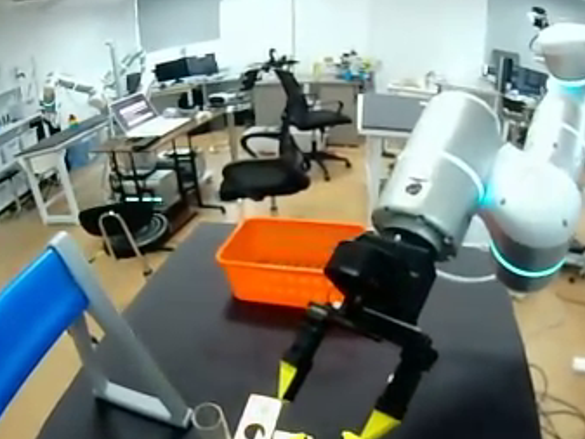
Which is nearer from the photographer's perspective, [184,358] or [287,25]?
[184,358]

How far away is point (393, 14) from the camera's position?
14.188 feet

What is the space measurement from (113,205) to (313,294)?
965 millimetres

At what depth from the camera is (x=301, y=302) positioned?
0.590m

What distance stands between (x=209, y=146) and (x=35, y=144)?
6.674 feet

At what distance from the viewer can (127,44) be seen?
17.418 feet

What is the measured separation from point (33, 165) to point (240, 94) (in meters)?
2.270

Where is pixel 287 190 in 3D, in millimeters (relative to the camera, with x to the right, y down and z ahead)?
(-25, -143, 1773)

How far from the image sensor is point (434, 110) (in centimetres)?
38.5

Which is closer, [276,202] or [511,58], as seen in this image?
[276,202]

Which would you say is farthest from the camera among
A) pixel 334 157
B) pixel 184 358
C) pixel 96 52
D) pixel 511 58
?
pixel 96 52

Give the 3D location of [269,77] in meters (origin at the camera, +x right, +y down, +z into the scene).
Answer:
(-0.273, -1.628, 3.970)

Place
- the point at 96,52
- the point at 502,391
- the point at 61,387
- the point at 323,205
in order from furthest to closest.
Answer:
1. the point at 96,52
2. the point at 323,205
3. the point at 61,387
4. the point at 502,391

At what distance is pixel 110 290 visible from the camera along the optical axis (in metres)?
1.961

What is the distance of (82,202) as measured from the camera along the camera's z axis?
3.230m

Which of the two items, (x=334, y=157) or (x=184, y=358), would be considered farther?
(x=334, y=157)

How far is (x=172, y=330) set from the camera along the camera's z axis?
564 millimetres

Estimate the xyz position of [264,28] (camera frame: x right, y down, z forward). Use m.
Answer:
(-0.452, -2.870, 4.957)

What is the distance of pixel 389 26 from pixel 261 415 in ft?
16.904

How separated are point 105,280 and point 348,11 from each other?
14.543ft

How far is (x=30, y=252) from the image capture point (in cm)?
250.7

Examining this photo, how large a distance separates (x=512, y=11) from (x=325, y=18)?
2576 mm

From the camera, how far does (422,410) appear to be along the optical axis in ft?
1.324
